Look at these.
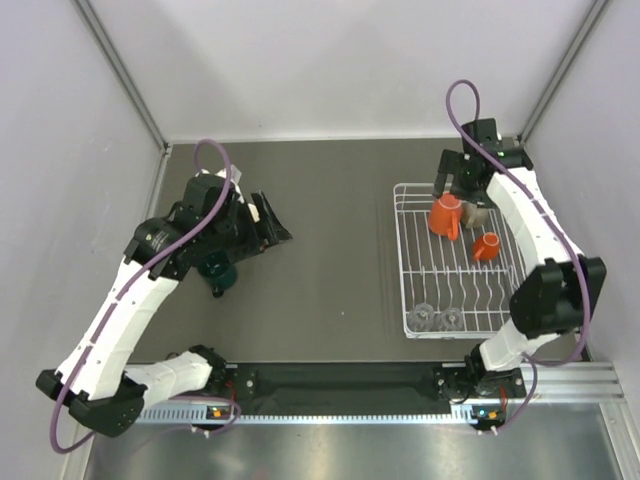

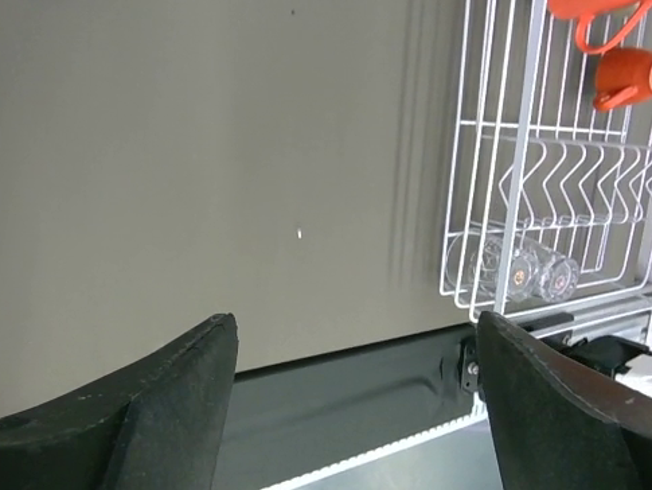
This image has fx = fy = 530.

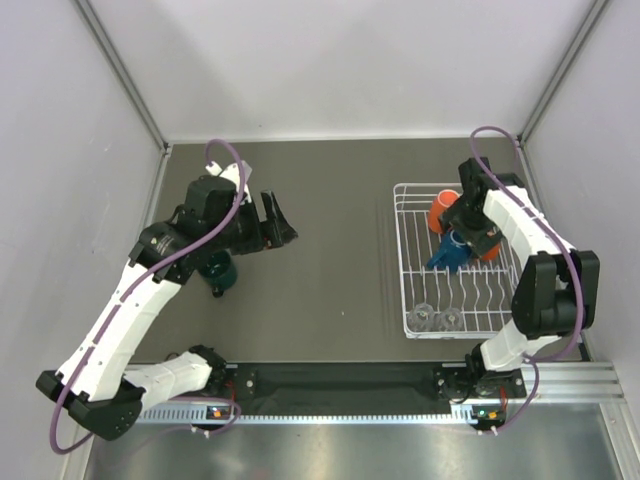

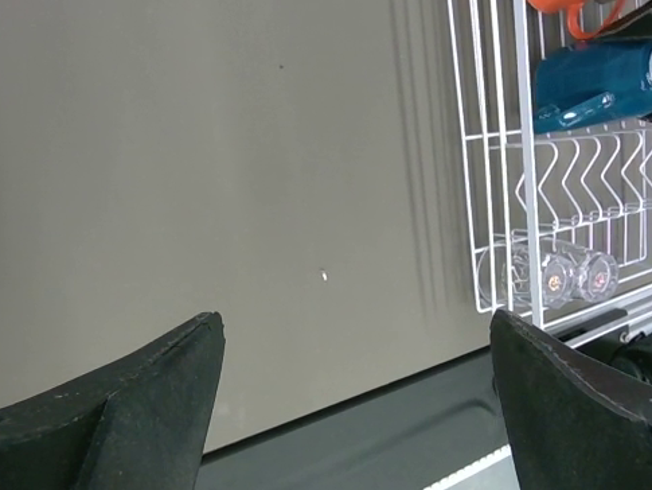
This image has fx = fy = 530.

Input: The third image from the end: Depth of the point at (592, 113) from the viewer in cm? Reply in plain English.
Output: The point at (592, 113) is at a depth of 60.9 centimeters.
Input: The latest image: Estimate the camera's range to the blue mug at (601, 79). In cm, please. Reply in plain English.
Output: The camera's distance to the blue mug at (601, 79) comes out to 45.2 centimeters.
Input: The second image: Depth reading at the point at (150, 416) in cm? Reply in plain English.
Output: Measured from the camera, the point at (150, 416) is 8.9 centimeters away.
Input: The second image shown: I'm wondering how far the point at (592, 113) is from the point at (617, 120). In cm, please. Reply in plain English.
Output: The Euclidean distance from the point at (617, 120) to the point at (592, 113) measures 5.5 centimeters.
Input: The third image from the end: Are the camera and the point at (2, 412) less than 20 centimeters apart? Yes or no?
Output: no
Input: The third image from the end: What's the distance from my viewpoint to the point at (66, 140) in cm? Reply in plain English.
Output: The camera sees the point at (66, 140) at a depth of 35.5 centimeters.
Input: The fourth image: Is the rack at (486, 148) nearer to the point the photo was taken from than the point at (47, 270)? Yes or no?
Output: no
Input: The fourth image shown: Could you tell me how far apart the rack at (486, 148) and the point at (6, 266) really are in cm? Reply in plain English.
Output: In the real scene, the rack at (486, 148) and the point at (6, 266) are separated by 41.7 centimeters, point to point.
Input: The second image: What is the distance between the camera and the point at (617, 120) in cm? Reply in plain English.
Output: The point at (617, 120) is at a depth of 63.6 centimeters.
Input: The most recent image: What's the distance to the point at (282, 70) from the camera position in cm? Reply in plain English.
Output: Along the camera's viewing axis, the point at (282, 70) is 42.4 centimeters out.
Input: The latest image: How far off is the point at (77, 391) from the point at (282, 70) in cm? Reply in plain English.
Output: Between the point at (282, 70) and the point at (77, 391), the distance is 37.1 centimeters.
